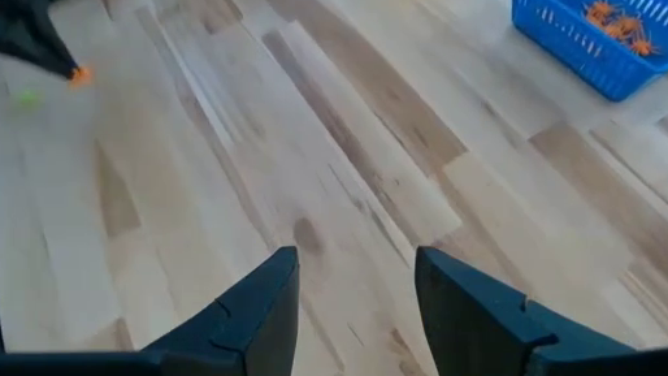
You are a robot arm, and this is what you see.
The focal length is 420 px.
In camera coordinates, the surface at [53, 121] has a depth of 42.8cm.
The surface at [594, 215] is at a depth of 32.1cm.
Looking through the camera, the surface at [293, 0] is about 46.6cm away.
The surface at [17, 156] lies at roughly 41.3cm from the camera.
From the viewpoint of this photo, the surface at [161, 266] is 34.2cm away.
